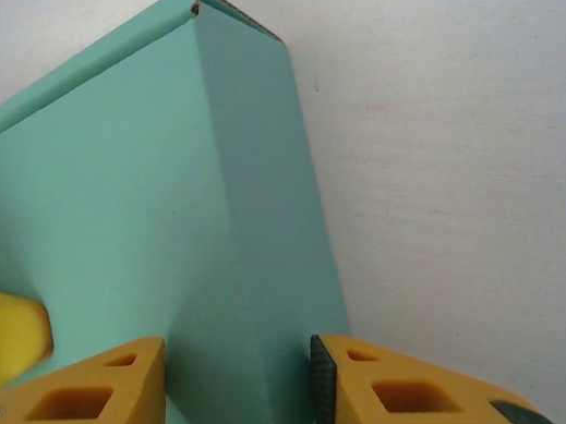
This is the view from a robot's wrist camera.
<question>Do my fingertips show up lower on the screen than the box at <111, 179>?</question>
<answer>yes</answer>
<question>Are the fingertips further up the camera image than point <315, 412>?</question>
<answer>yes</answer>
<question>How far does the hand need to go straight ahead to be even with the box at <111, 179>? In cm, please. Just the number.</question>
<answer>1.9</answer>
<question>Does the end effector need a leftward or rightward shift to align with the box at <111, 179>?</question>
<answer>left</answer>
